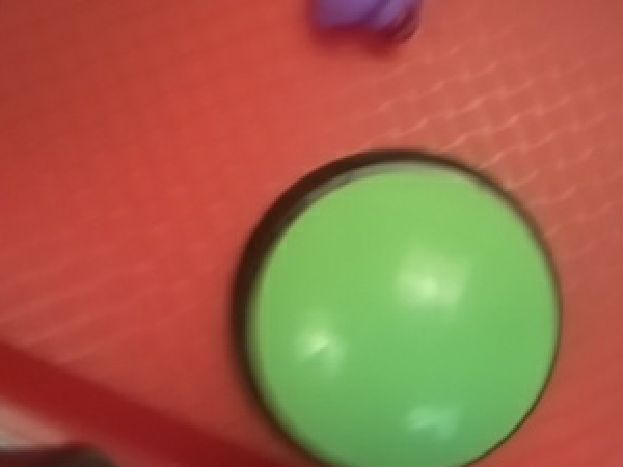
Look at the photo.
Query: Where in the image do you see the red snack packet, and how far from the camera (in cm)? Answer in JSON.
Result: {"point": null, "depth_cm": null}
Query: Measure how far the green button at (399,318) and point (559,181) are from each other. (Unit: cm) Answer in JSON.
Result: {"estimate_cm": 6.8}
